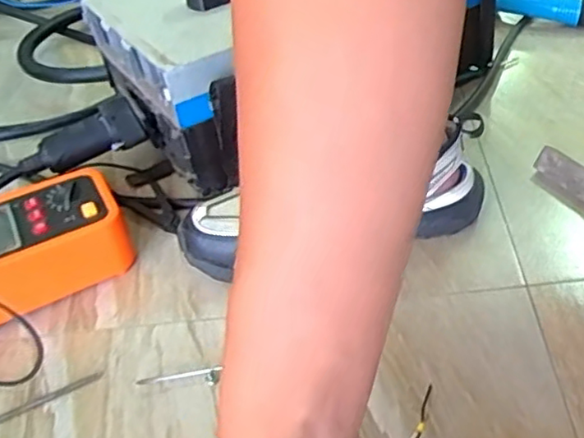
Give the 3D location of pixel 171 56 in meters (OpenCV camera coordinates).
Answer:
(-0.107, -0.149, 0.578)

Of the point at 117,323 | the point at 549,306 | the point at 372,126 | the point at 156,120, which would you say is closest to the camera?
the point at 372,126

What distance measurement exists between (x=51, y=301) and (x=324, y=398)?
1.366 feet

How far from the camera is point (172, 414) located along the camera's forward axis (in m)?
0.49

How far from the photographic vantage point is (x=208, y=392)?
50.0 centimetres

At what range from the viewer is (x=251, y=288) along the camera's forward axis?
0.25 m

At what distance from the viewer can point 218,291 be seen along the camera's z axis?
58.2cm

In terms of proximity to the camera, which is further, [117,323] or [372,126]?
[117,323]

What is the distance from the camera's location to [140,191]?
2.323ft

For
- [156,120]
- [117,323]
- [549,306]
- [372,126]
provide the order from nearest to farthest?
[372,126] → [549,306] → [117,323] → [156,120]

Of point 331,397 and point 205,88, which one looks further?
point 205,88

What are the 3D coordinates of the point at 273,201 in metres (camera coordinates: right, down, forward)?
(-0.006, -0.007, 0.246)

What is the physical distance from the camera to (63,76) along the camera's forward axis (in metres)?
0.88

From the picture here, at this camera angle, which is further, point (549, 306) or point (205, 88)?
point (205, 88)

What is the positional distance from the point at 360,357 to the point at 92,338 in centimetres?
36.8

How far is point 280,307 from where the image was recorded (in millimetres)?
242

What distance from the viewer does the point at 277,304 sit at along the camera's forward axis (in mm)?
243

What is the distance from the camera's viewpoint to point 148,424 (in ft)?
1.62

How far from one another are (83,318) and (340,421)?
389 millimetres

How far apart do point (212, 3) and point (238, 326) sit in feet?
1.59

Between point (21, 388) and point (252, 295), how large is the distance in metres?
0.35

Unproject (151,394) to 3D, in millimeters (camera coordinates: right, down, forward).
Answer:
(-102, 131, 512)

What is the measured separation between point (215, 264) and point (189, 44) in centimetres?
20.4
